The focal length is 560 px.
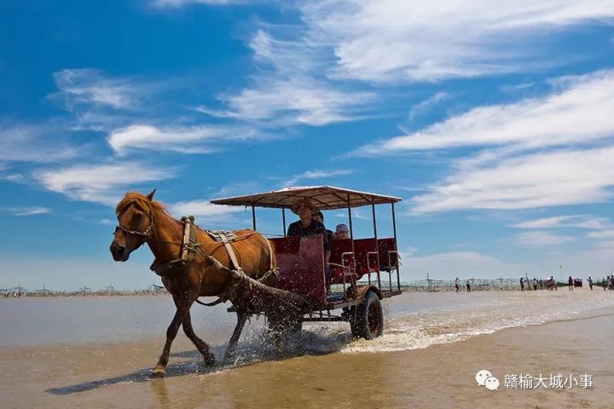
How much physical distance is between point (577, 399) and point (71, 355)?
8262 millimetres

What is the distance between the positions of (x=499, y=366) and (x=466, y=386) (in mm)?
1436

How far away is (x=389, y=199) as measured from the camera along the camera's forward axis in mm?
11117

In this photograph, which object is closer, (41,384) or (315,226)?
(41,384)

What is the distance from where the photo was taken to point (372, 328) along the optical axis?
11125mm

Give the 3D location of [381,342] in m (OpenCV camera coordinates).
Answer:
(1.37, 2.52, 10.30)

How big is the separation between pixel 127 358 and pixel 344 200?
16.4ft

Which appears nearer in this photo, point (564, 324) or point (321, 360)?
point (321, 360)

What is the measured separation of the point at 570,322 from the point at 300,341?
7.49 meters

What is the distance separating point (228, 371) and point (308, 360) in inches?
57.5

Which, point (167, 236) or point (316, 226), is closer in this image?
point (167, 236)

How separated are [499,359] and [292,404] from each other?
12.4 feet

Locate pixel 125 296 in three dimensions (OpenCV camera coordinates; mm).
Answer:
(-24180, 12346, 75062)

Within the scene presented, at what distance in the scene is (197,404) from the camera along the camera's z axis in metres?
5.68

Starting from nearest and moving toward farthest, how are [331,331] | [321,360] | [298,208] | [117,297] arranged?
[321,360] < [298,208] < [331,331] < [117,297]

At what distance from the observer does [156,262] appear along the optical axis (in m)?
7.33

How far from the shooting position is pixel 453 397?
5.63 metres

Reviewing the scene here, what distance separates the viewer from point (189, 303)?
7395 millimetres

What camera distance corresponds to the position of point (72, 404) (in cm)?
587

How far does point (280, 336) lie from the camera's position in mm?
9305

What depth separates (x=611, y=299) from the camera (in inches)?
1091

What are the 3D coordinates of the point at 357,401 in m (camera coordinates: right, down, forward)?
(0.51, 1.97, 5.61)

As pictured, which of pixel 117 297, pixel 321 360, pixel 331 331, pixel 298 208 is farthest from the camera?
pixel 117 297
